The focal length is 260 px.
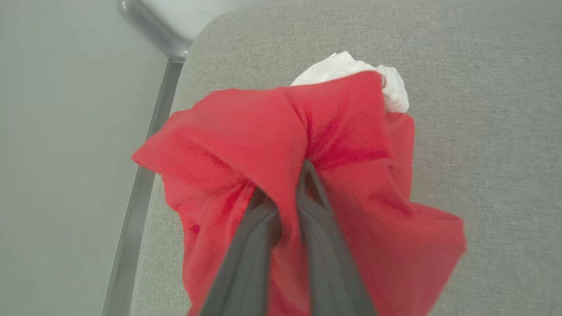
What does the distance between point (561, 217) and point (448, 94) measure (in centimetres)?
13.4

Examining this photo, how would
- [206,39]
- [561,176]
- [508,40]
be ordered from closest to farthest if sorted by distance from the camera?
[561,176] < [508,40] < [206,39]

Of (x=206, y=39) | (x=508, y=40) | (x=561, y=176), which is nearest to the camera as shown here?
(x=561, y=176)

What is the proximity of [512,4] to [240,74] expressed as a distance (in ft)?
0.99

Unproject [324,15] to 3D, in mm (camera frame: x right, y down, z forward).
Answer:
(48, -159, 276)

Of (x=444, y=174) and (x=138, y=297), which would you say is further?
(x=138, y=297)

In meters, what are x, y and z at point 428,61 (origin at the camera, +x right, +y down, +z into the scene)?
(0.144, -0.094, 0.235)

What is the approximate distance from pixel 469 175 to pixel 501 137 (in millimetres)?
46

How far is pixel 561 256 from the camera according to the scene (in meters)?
0.17

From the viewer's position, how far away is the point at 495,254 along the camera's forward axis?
18.6cm

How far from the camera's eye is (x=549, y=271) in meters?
0.17

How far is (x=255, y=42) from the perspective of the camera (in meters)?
0.29

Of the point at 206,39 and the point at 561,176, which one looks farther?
the point at 206,39

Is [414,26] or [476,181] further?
[414,26]

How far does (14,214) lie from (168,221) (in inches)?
9.15

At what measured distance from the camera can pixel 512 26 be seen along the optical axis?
9.09 inches

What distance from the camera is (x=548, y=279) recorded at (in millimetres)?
174

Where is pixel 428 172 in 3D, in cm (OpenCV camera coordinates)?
(12.6, 1.2, 20.9)

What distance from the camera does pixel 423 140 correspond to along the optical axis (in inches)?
8.52

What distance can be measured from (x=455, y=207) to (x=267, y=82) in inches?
8.25

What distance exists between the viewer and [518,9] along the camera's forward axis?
23.8cm

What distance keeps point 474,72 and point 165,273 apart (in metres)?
0.35

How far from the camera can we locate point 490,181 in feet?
0.65
